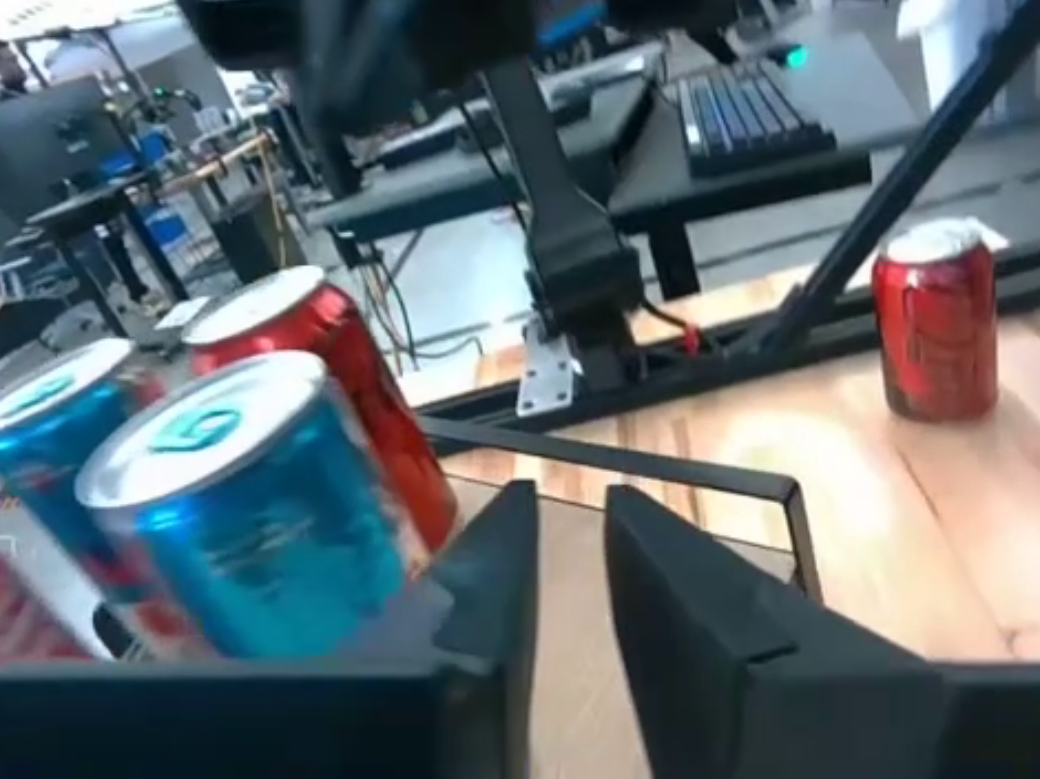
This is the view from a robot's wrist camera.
**Question:** A bar sliding in from the left side of the image would reach which one last, the red can located at (934, 273) or the silver-and-blue can located at (36, 428)?
**Answer:** The red can

**Question:** Would the red can located at (934, 273) mostly fit inside a crop of the image's left half?
**Answer:** No

**Question:** A horizontal line sweeps up the photo from the bottom edge. Which of the red can located at (934, 273) or the silver-and-blue can located at (36, 428) does it touch first?
**Answer:** The silver-and-blue can

**Question:** If the two objects were slid sideways until they lined up along the camera's line of sight, which would block the other from view, the red can located at (934, 273) or the silver-and-blue can located at (36, 428)?
**Answer:** The silver-and-blue can

**Question:** Suppose a haze effect is added that grows stronger toward the bottom of the picture; which of the red can located at (934, 273) or the silver-and-blue can located at (36, 428) looks hazier?
**Answer:** The silver-and-blue can

**Question:** Does the red can located at (934, 273) fail to be farther from the lens than the silver-and-blue can located at (36, 428)?
**Answer:** No

